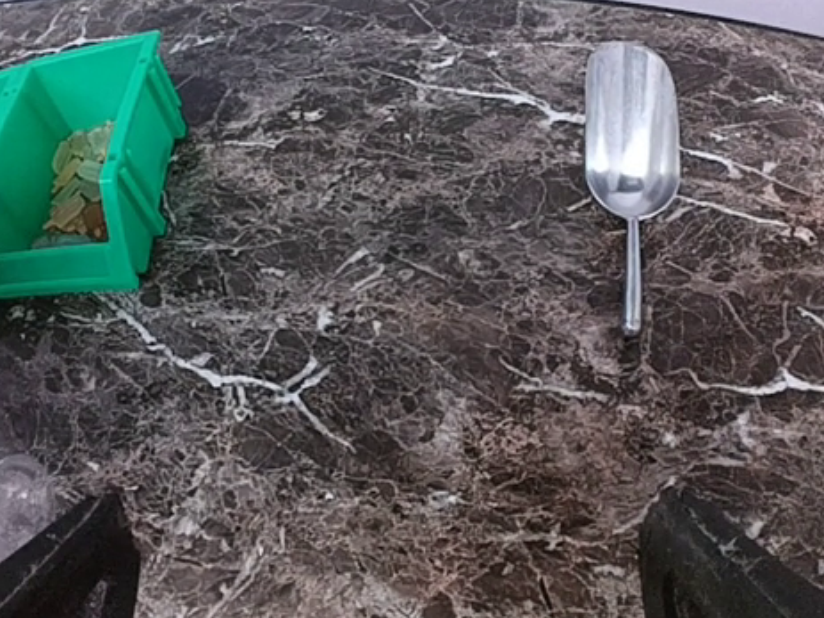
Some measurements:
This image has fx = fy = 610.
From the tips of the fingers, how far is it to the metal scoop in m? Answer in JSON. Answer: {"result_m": 0.281}
